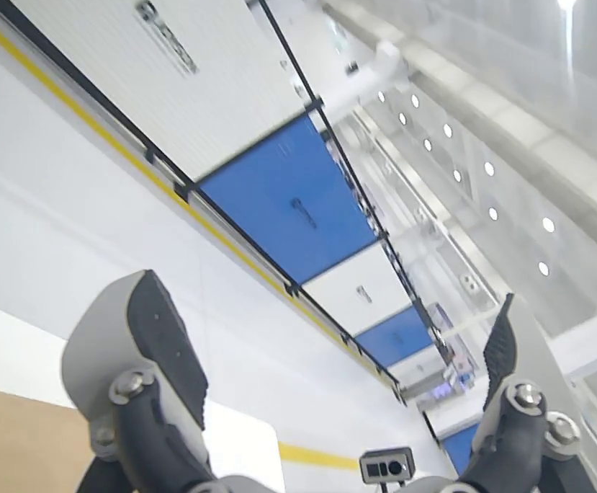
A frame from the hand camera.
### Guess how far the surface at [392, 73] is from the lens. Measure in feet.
Roughly 20.4 feet.

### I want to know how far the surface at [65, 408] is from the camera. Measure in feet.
Roughly 1.0 feet.

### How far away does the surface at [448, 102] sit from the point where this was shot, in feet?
Roughly 19.5 feet.

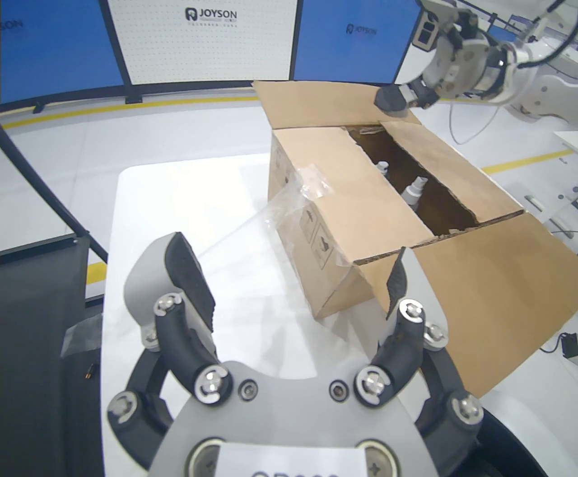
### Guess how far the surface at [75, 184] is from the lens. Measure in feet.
Roughly 3.9 feet.

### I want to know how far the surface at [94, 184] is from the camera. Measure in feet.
Roughly 4.0 feet.

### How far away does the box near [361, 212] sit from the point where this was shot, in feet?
Roughly 0.8 feet.

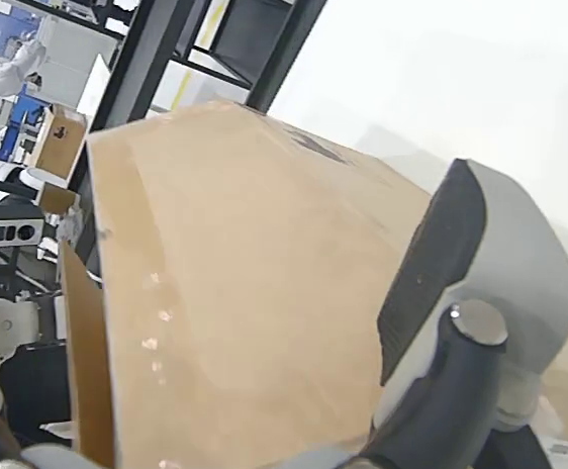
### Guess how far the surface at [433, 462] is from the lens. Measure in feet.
Roughly 0.2 feet.

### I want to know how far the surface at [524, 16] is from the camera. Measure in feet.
Roughly 1.2 feet.

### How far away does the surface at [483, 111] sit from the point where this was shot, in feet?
Roughly 1.3 feet.

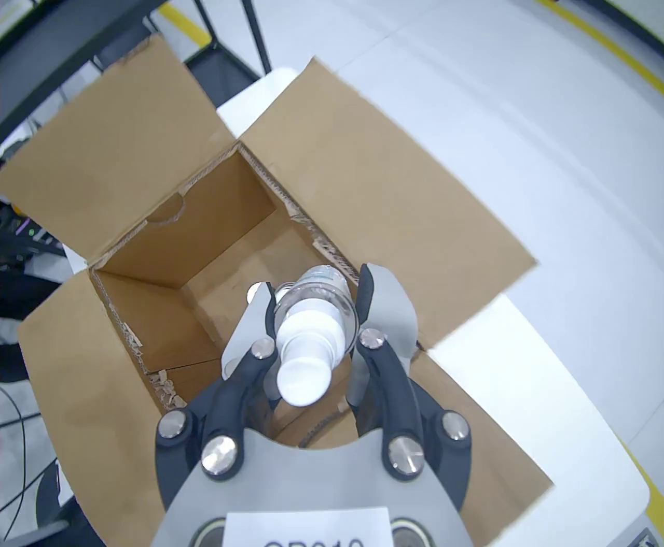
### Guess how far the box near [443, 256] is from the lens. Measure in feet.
Roughly 0.7 feet.

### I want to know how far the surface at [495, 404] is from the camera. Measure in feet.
Roughly 1.1 feet.

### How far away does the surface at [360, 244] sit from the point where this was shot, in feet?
Roughly 0.8 feet.

